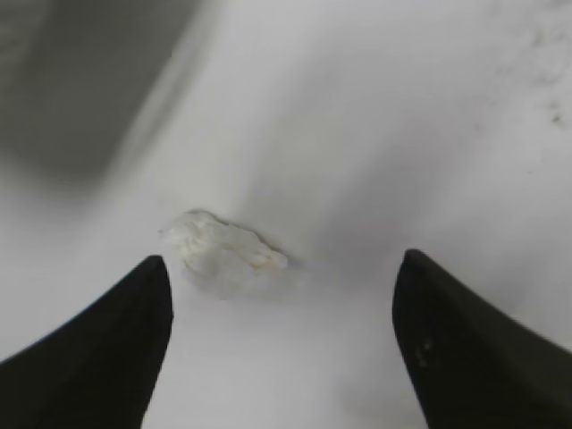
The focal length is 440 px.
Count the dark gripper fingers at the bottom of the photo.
Two

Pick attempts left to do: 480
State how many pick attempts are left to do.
There are 480 pick attempts left to do.

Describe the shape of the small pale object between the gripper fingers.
Irregular and crumpled

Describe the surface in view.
A plain, pale whitish-grey surface

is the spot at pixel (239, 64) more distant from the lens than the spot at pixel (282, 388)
No.

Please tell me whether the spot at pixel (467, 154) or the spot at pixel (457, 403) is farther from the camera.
spot at pixel (467, 154)

